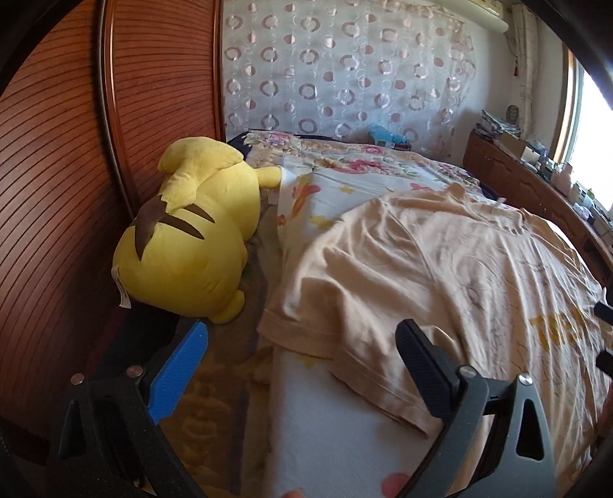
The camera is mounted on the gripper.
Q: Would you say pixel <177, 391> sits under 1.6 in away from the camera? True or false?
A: false
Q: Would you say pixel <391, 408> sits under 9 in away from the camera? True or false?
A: true
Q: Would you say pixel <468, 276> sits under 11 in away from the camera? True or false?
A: true
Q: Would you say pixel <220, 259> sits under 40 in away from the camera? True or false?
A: true
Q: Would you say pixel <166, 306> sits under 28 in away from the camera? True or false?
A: true
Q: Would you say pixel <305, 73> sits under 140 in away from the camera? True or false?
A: true
